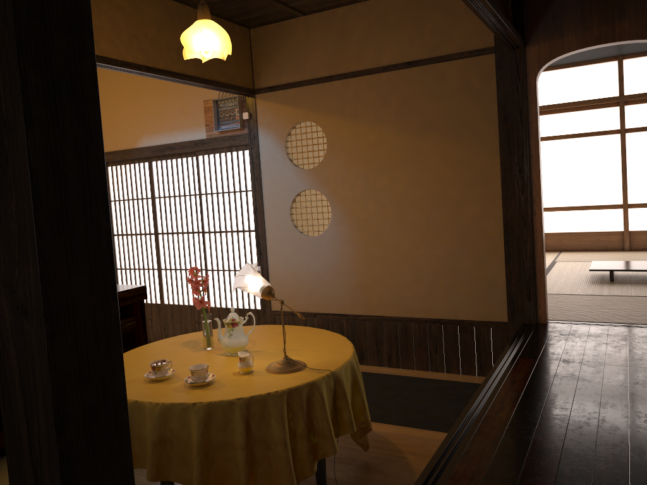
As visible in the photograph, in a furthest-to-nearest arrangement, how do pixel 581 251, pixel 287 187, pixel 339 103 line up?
pixel 581 251
pixel 287 187
pixel 339 103

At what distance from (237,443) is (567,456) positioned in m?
1.29

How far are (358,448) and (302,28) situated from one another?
11.2 feet

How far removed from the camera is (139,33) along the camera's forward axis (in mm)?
3926

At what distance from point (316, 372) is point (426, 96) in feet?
8.55

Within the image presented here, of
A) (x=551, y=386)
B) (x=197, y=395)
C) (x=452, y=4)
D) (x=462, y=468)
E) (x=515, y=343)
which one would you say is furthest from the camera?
(x=452, y=4)

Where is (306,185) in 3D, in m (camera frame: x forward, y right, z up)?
(4.95, -0.15, 0.36)

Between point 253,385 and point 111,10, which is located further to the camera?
point 111,10

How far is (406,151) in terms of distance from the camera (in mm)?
4490

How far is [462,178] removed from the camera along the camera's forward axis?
169 inches

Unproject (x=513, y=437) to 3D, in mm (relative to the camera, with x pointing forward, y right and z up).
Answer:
(2340, 793, -882)

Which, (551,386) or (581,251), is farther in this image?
(581,251)

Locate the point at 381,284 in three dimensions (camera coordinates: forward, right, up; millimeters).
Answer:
(4696, 485, -488)

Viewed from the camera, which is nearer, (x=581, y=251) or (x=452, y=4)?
(x=452, y=4)

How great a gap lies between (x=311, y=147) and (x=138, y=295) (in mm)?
3038

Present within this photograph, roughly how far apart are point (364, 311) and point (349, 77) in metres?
1.98

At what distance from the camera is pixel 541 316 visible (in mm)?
4110

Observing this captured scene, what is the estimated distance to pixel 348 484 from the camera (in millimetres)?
2898

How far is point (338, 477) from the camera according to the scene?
9.74 ft

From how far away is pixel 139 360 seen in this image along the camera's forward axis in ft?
9.68

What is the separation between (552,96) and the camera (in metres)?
11.7

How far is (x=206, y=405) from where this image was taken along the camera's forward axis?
2282mm

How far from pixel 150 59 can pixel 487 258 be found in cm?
288
